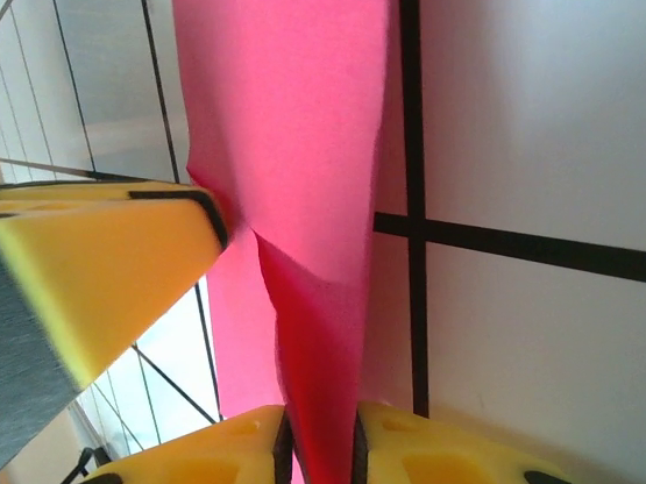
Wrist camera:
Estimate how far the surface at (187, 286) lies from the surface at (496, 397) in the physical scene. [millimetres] ~64 millimetres
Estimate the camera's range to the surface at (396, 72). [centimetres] ~7.6 centimetres
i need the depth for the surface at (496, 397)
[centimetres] ~7.8 centimetres
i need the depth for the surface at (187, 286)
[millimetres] ~98 millimetres
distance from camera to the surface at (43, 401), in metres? ~0.084 metres
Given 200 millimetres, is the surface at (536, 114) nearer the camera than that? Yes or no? Yes
